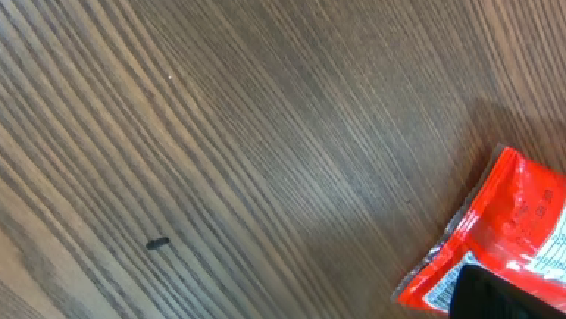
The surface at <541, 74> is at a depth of 23.9 centimetres.
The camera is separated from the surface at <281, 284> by 27.8 centimetres.
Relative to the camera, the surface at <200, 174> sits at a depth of 23.3 centimetres.
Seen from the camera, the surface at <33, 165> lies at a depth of 21.4 centimetres.
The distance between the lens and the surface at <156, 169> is 22.7 centimetres.
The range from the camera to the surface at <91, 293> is 25.9 centimetres.
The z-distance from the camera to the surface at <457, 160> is 25.5 centimetres.
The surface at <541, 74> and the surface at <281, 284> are 16.9 centimetres apart.
